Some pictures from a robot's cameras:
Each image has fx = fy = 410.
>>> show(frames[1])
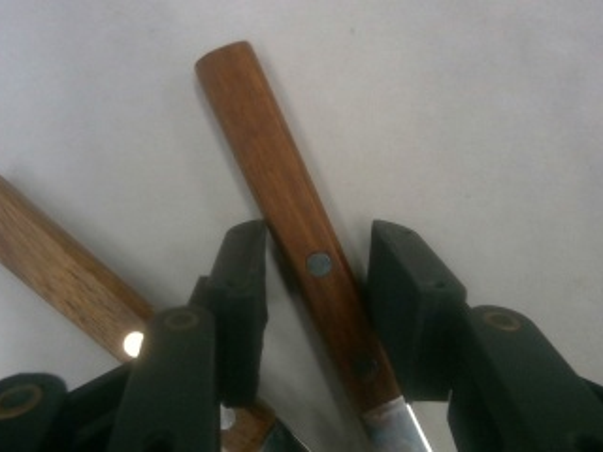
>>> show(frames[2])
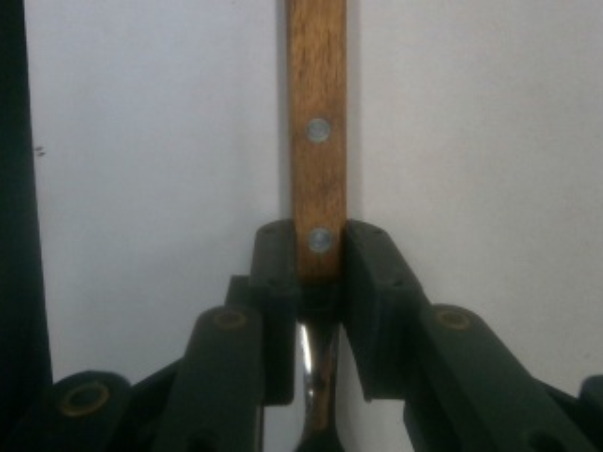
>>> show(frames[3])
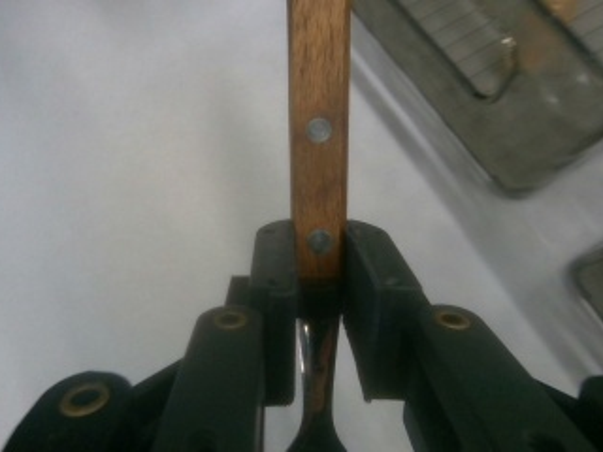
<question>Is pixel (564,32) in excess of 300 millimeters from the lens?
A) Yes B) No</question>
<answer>B</answer>
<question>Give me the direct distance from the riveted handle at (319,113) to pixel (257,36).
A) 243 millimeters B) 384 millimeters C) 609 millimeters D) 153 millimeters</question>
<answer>D</answer>
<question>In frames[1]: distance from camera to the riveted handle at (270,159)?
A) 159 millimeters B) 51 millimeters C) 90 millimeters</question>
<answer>C</answer>
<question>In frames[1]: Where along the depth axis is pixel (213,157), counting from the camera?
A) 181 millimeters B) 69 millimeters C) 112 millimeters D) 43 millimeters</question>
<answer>C</answer>
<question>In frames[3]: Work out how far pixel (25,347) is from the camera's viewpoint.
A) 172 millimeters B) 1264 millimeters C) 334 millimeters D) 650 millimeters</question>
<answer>A</answer>
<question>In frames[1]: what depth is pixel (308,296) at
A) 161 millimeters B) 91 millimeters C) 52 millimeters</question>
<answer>B</answer>
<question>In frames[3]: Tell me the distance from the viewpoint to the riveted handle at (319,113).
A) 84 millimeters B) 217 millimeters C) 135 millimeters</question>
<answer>A</answer>
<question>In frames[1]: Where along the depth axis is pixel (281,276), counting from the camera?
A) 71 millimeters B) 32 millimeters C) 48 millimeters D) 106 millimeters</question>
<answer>D</answer>
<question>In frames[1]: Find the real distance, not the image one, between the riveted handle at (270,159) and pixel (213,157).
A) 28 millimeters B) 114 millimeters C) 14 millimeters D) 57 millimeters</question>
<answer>A</answer>
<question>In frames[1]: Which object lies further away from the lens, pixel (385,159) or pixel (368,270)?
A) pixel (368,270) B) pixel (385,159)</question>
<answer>B</answer>
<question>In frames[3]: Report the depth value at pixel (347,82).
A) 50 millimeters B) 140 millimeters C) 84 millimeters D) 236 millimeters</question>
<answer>C</answer>
